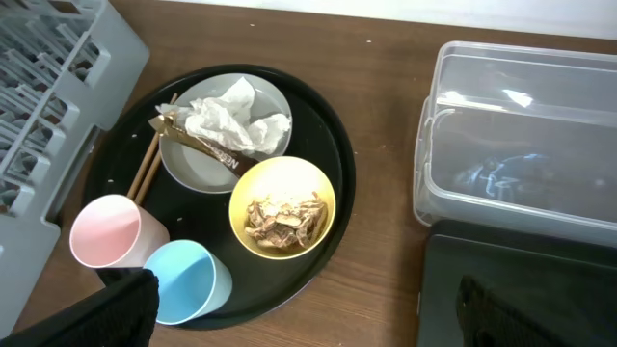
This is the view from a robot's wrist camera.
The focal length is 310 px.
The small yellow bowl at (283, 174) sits 29.3 centimetres from the gripper's fingertips.
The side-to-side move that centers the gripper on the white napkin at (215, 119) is 11.5 centimetres left.
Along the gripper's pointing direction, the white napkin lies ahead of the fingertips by 31.0 centimetres.
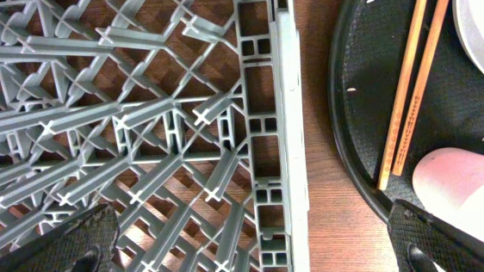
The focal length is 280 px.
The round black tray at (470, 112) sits 23.9 centimetres from the gripper's fingertips.
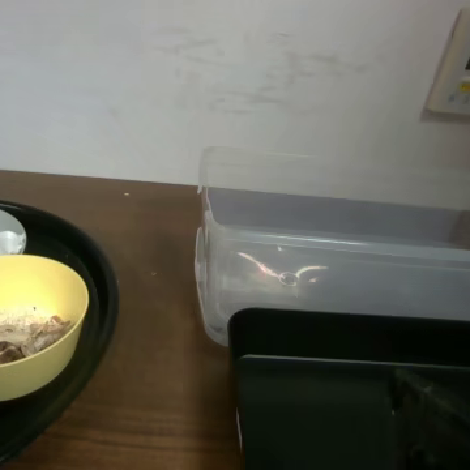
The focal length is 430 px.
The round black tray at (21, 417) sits 21.6 centimetres from the gripper's fingertips.
